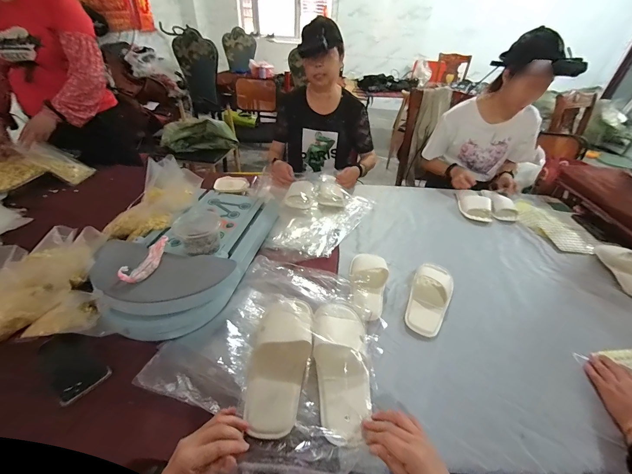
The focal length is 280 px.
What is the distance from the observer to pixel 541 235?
0.913 metres

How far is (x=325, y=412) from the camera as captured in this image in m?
0.484

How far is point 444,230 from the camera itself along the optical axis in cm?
95.4

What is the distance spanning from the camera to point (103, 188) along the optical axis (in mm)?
1032

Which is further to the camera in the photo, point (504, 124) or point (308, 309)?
point (504, 124)

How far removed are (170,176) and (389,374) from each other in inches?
31.50

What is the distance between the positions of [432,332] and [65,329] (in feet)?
2.475

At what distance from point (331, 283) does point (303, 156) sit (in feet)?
2.375

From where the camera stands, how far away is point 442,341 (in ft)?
2.007

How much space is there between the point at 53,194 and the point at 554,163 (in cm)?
212.9

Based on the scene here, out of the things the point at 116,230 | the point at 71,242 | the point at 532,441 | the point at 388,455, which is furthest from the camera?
the point at 116,230

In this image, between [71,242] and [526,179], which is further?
[526,179]

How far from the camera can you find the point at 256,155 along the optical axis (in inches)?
107.29

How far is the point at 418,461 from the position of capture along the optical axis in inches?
15.02

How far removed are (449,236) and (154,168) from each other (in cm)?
95.8

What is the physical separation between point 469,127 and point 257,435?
125.0 cm

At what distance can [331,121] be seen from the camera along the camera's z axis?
1.209 meters

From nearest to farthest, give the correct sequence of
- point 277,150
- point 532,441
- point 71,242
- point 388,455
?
point 388,455 → point 532,441 → point 71,242 → point 277,150

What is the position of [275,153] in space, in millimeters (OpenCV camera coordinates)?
(-191, -395, 1312)

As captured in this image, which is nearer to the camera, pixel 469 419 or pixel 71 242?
pixel 469 419

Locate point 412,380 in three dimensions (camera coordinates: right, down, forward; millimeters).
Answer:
(188, 278, 541)

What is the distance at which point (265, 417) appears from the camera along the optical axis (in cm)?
45.1

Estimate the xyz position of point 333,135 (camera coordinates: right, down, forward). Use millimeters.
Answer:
(76, -440, 1204)
